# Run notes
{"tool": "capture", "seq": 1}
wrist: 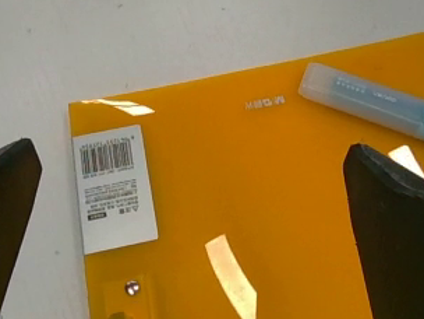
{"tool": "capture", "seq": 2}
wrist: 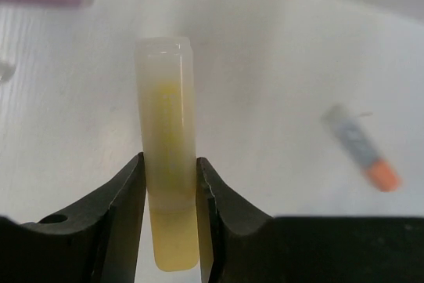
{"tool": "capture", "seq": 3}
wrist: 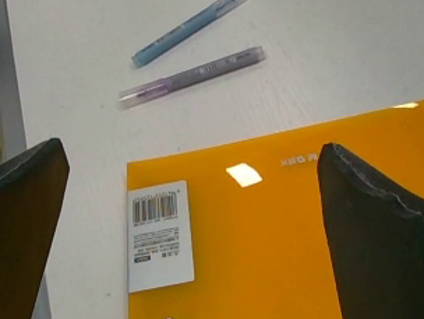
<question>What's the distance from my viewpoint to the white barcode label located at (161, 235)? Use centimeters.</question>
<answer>Depth: 35.1 cm.</answer>
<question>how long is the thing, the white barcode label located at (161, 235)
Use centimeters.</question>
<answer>About 6.8 cm, I think.</answer>
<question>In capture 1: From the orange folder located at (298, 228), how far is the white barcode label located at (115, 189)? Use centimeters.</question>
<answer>Around 10.6 cm, point to point.</answer>
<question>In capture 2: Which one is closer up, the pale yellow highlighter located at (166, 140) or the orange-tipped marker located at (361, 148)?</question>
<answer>It's the pale yellow highlighter.</answer>
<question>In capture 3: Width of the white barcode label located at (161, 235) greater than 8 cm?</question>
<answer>no</answer>
